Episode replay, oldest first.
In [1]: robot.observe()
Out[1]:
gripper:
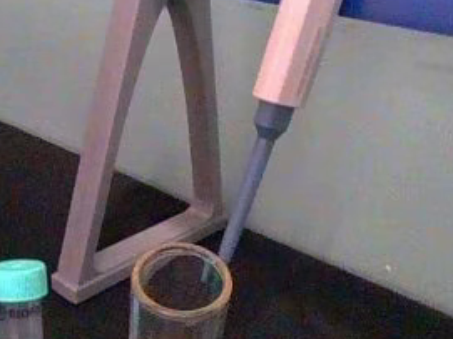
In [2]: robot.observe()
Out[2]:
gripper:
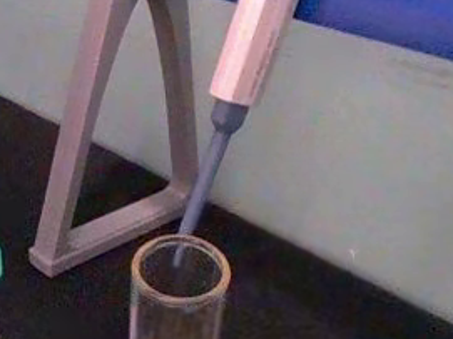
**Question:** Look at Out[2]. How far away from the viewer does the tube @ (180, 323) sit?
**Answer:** approx. 114 millimetres

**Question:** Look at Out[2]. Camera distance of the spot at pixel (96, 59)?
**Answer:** approx. 408 millimetres

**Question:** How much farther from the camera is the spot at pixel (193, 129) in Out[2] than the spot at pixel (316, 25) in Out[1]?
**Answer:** 214 millimetres

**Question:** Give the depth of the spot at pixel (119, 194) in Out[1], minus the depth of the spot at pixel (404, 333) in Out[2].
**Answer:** 128 millimetres

